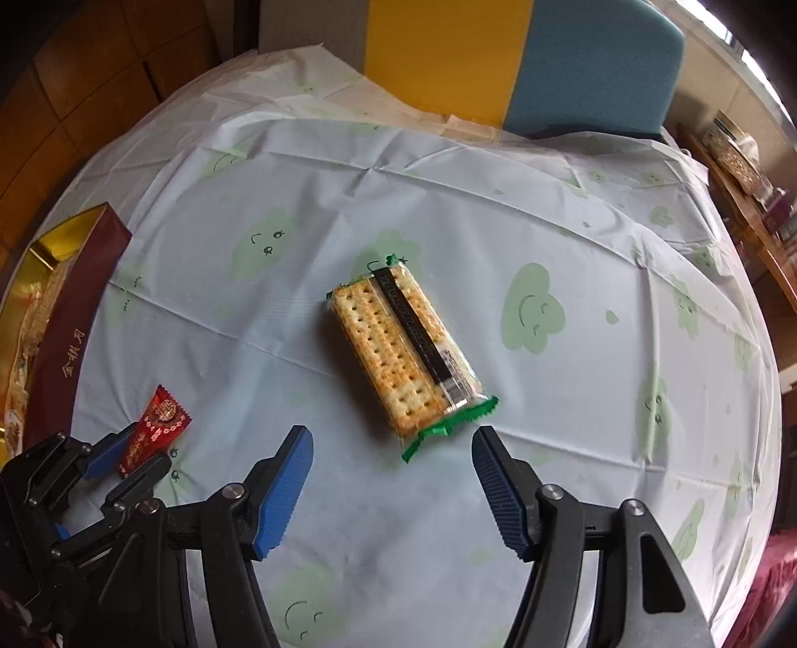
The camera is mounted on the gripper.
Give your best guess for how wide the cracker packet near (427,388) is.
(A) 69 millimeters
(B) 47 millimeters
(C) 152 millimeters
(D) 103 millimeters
B
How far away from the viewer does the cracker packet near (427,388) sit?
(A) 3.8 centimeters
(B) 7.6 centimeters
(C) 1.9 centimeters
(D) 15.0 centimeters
D
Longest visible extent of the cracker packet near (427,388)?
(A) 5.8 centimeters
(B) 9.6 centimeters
B
